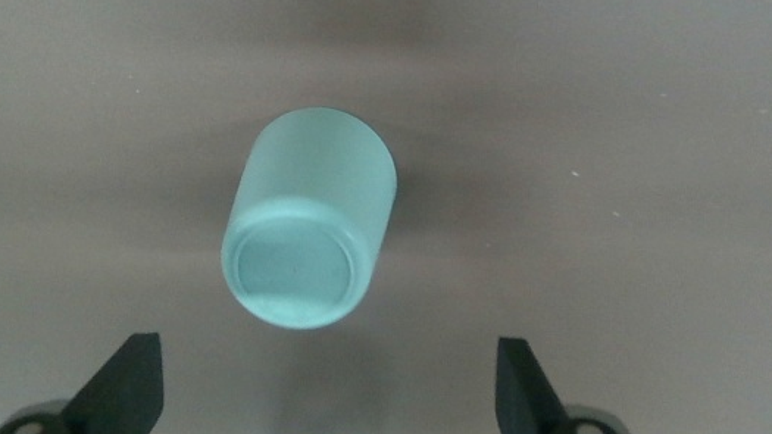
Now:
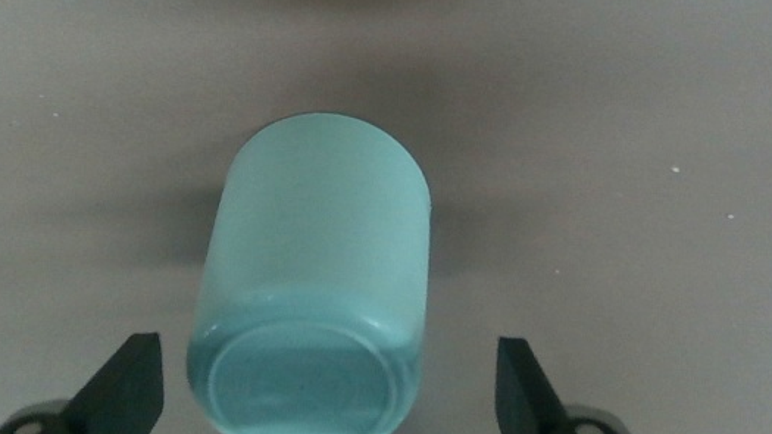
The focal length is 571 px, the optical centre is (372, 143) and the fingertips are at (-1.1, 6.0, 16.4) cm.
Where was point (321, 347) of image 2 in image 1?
[309, 242]
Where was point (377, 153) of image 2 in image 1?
[360, 139]
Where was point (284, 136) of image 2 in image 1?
[297, 120]
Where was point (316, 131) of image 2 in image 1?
[319, 120]
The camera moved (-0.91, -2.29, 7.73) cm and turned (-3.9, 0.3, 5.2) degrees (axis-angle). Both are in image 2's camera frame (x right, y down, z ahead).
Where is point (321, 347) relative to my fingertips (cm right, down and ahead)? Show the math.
Match in image 1: (309, 242)
Lens distortion: small
Without the rotation = (309, 242) rotated by (3.9, -0.3, -5.2) degrees = (314, 208)
Disparity in y = 208 - 347 = -139 px
Pixels from centre = 208 - 143 = 65 px
Depth = (focal length · move down - pixels from centre · move ahead) / disparity = (571 · (-2.29) - 65 · 7.73) / (-139) = (-1307.59 - 502.45) / (-139) = -1810.04 / (-139) = 13.0 cm
Right of the camera = (x - centre x) · depth / focal length = (321 - 372) · 13.0 / 571 = -1.2 cm
Down from the camera = (y - centre y) · depth / focal length = (347 - 143) · 13.0 / 571 = 4.6 cm
From the fingertips = (right, down, depth) - fingertips = (-1.2, 4.6, 13.0) - (-1.1, 6.0, 16.4) = (-0.1, -1.4, -3.4) cm
Is that point where the fingertips would close? maybe
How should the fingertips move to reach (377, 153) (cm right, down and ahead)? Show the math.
Match in image 1: (360, 139)
Lens distortion: small
Without the rotation = (360, 139) rotated by (3.9, -0.3, -5.2) degrees = (355, 101)
Disparity in y = 101 - 153 = -52 px
Pixels from centre = 101 - 143 = -42 px
Depth = (focal length · move down - pixels from centre · move ahead) / disparity = (571 · (-2.29) - (-42) · 7.73) / (-52) = (-1307.59 - (-324.66)) / (-52) = -982.93 / (-52) = 18.9 cm
Right of the camera = (x - centre x) · depth / focal length = (377 - 372) · 18.9 / 571 = 0.2 cm
Down from the camera = (y - centre y) · depth / focal length = (153 - 143) · 18.9 / 571 = 0.3 cm
From the fingertips = (right, down, depth) - fingertips = (0.2, 0.3, 18.9) - (-1.1, 6.0, 16.4) = (1.3, -5.7, 2.5) cm
Is that point where the fingertips would close? no
